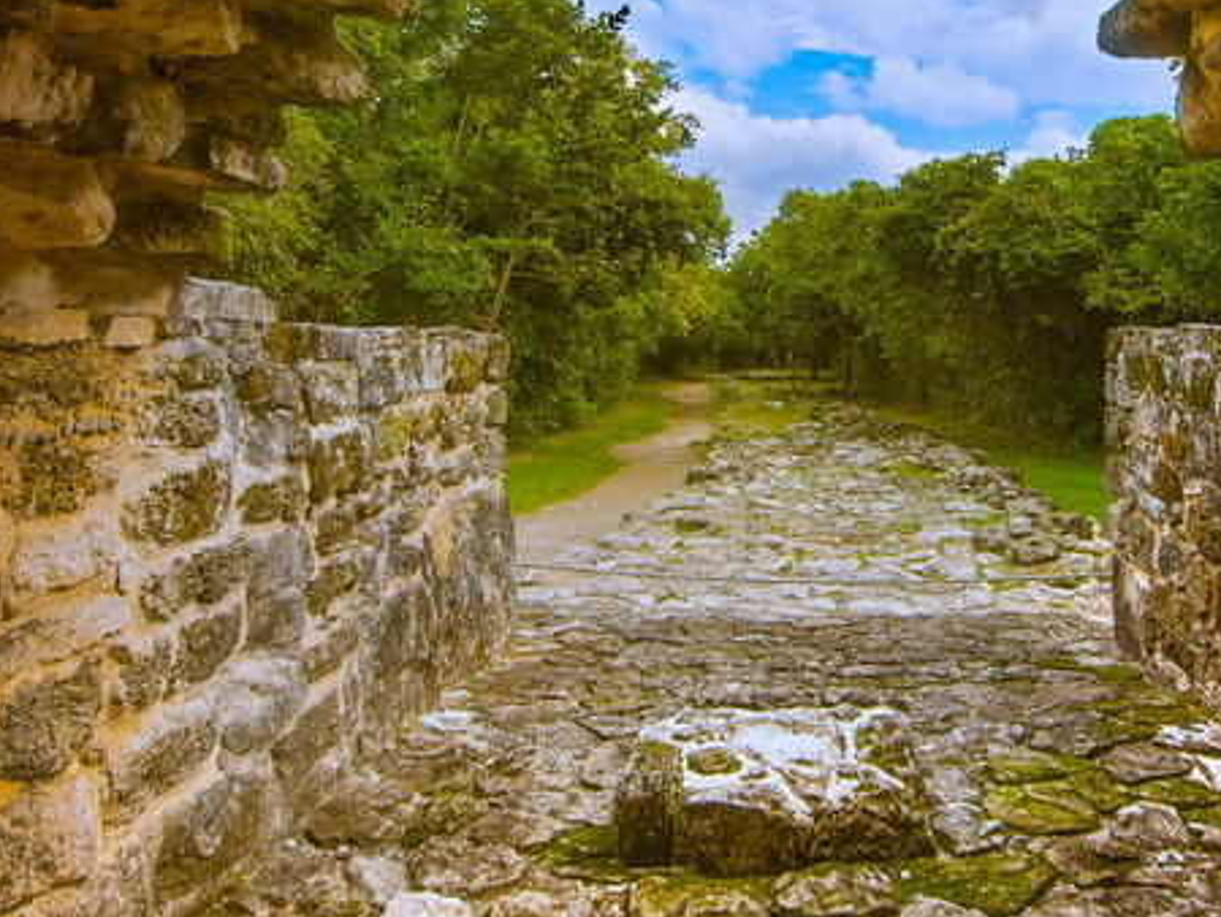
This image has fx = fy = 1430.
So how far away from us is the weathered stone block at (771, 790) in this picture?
228.9 cm

